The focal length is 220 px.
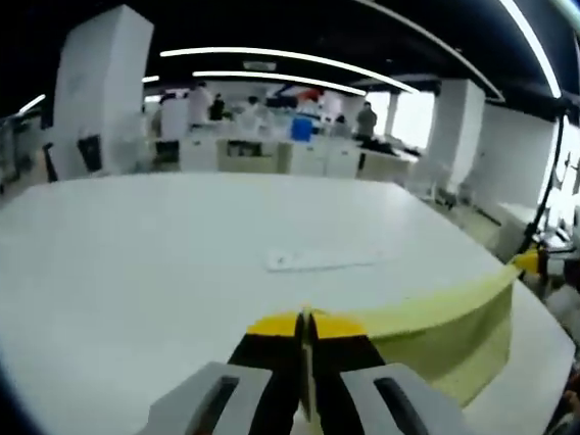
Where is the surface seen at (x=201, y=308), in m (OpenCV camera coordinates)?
(-0.136, 0.137, 0.289)

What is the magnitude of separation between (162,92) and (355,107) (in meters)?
5.816

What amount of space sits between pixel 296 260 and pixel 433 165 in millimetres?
2452

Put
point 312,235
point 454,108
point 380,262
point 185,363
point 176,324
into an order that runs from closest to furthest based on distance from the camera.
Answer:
point 185,363 → point 176,324 → point 380,262 → point 312,235 → point 454,108

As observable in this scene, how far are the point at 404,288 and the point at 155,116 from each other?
8.405 feet

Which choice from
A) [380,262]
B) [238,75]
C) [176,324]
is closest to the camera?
[176,324]

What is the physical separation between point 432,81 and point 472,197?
3061 mm

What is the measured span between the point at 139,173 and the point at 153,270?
2.369m

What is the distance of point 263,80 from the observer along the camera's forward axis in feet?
18.013

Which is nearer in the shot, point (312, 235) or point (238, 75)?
point (312, 235)

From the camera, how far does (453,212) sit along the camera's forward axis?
10.145ft

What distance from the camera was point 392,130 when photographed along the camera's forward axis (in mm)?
5198

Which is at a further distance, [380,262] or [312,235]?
[312,235]

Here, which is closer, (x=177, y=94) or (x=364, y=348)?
(x=364, y=348)

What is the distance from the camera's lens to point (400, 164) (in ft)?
8.698

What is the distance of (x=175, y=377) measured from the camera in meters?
0.180

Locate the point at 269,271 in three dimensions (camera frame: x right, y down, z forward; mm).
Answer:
(-39, 98, 389)

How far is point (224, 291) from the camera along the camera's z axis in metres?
0.328

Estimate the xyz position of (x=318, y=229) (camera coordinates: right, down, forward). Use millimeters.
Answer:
(71, 30, 546)

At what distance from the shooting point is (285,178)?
35.81 inches

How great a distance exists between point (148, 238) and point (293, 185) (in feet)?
1.851

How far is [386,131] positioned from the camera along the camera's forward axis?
17.381 ft

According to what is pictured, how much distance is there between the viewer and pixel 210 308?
0.291 meters
